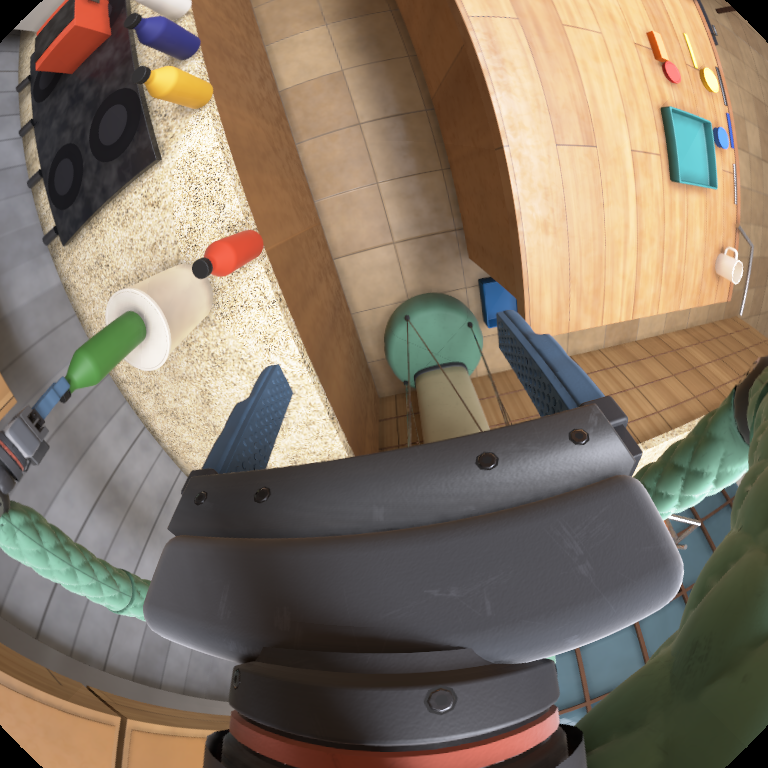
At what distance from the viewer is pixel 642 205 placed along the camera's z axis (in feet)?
1.81

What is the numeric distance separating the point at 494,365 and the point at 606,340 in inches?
33.82

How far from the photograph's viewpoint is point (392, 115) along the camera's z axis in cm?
105.6

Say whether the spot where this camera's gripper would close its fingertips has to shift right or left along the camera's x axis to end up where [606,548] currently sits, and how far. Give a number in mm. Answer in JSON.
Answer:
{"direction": "right", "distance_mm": 33}

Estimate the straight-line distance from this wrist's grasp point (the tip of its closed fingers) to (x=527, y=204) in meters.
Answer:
0.70

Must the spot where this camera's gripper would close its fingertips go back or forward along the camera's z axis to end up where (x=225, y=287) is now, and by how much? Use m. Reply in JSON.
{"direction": "forward", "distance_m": 0.498}

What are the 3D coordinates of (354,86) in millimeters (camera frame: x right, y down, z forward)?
(-137, -1382, 961)

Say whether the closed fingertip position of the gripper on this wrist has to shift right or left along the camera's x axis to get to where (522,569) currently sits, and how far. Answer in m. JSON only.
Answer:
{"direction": "right", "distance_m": 0.019}

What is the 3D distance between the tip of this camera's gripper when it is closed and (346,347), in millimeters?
1265

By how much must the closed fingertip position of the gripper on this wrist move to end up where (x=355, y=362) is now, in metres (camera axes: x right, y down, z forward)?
(-0.142, -0.091, 1.364)

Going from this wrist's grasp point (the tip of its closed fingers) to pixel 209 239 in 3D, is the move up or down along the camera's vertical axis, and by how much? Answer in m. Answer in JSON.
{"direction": "up", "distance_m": 0.318}

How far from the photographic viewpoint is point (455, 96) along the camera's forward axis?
735 mm

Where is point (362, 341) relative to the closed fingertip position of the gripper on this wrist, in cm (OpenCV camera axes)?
(-12.4, -22.8, 159.9)

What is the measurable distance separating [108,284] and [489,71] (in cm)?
113.1

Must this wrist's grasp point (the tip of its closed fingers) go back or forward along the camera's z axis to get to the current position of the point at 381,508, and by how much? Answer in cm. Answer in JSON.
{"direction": "back", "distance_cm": 9.6}

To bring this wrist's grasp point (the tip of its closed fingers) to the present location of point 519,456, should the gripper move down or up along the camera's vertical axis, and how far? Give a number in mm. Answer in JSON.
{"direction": "down", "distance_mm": 29}

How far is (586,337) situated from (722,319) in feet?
5.77

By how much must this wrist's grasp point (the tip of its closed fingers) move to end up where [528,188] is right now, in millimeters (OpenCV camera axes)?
(341, -449, 426)

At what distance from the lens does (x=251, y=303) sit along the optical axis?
677 millimetres

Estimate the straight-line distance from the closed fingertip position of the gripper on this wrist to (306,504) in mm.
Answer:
102
